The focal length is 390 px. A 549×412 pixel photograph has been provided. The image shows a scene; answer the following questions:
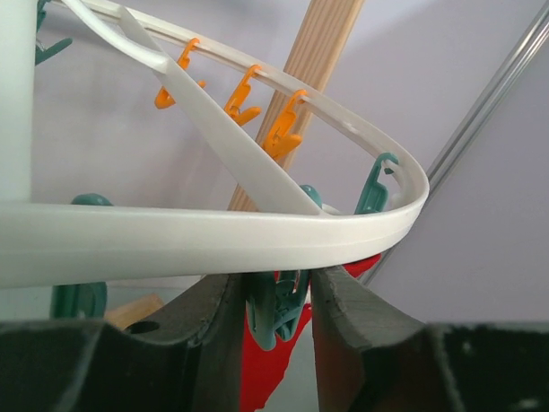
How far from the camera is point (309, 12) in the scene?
1.228ft

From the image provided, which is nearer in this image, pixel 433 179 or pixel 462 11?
pixel 462 11

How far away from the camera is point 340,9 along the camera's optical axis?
35.4cm

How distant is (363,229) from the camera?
0.12 m

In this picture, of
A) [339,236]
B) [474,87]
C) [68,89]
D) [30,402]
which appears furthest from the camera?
[474,87]

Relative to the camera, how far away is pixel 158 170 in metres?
0.56

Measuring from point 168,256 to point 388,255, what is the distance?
86.5cm

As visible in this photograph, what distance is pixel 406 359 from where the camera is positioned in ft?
0.14

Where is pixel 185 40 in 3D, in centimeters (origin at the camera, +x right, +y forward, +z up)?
(-8.0, 34.6, 14.8)

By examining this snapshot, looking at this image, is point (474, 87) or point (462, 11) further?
point (474, 87)

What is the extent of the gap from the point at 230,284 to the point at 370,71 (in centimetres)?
58.7

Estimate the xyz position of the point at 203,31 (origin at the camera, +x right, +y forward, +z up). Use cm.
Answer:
(-8.6, 46.9, 21.1)

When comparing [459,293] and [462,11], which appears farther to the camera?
[459,293]

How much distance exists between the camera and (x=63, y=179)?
518 millimetres

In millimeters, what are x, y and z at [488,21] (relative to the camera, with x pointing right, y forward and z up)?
(371, 653, 320)

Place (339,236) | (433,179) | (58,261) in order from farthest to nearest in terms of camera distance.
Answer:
(433,179) → (339,236) → (58,261)

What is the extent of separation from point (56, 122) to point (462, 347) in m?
0.54

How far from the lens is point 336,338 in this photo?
0.07 m

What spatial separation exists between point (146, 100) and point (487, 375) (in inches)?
20.69

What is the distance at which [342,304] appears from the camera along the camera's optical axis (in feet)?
0.29

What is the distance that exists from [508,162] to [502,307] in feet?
0.87

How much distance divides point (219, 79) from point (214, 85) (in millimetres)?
10

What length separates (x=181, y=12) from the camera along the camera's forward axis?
44.7cm
